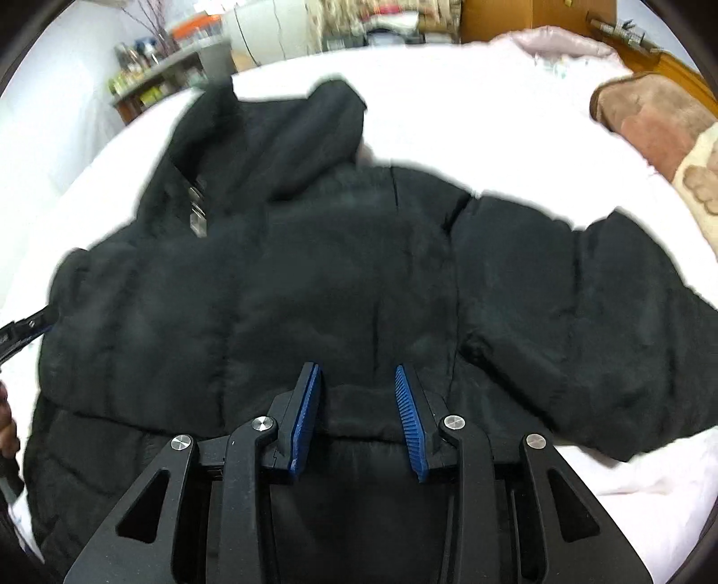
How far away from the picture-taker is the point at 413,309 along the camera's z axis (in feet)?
0.433

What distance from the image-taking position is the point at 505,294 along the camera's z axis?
0.401ft

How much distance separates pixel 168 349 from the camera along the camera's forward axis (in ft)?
0.435

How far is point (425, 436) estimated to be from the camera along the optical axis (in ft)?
0.239

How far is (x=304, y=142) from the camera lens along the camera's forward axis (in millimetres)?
182

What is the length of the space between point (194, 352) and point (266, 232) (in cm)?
8.7

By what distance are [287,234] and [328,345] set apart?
77 millimetres

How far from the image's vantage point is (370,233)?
0.153 m

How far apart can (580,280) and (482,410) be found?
0.092m

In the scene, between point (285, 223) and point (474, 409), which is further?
point (285, 223)

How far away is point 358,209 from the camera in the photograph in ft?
0.534

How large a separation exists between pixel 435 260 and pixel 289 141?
14.4 cm

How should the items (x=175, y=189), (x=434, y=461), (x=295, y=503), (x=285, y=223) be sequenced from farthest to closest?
1. (x=175, y=189)
2. (x=285, y=223)
3. (x=295, y=503)
4. (x=434, y=461)

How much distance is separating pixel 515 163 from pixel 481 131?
7.0 cm

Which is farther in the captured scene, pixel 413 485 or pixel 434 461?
pixel 413 485

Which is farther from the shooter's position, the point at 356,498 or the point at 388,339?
the point at 388,339

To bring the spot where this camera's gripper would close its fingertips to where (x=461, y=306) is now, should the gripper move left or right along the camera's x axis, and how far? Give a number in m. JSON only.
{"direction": "right", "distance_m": 0.050}

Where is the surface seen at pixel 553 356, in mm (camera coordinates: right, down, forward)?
(89, 25, 100)

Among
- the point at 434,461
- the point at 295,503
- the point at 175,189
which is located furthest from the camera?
the point at 175,189

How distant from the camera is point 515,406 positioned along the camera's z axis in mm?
108

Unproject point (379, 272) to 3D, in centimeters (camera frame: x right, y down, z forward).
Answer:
(1.1, -1.5, 14.0)

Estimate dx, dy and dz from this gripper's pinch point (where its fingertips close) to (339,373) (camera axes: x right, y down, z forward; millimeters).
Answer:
(-9, -4, -7)

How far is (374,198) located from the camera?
0.169m

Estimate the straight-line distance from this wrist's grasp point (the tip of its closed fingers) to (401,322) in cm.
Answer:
3.3

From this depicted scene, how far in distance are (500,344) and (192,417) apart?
0.157 m

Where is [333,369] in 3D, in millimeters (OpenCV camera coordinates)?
(-11, 31, 123)

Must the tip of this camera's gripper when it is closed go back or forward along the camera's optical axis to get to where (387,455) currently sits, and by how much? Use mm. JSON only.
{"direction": "back", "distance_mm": 26}
